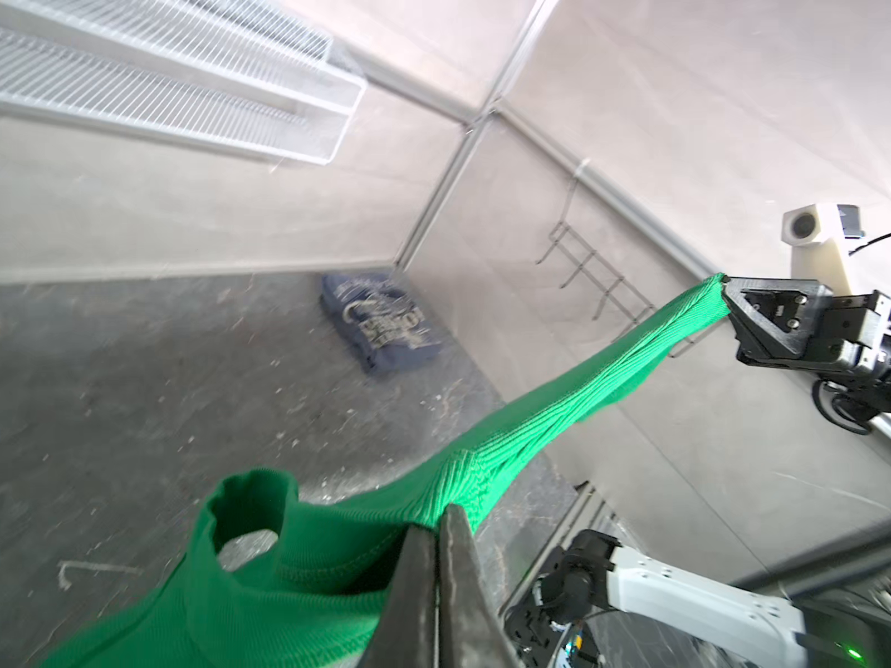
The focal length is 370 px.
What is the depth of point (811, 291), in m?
0.312
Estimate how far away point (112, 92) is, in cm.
41.7
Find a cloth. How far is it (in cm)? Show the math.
Pixel: (378, 318)
Opposite edges: (352, 275), (408, 368)
Size in the image = √((408 - 352)² + (368 - 275)²) = 109 px
True size ≈ 23.3 cm
Depth = focal length · true size / size in the image = 370 · 23.3 / 109 = 79.1 cm
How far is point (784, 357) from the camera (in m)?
0.319
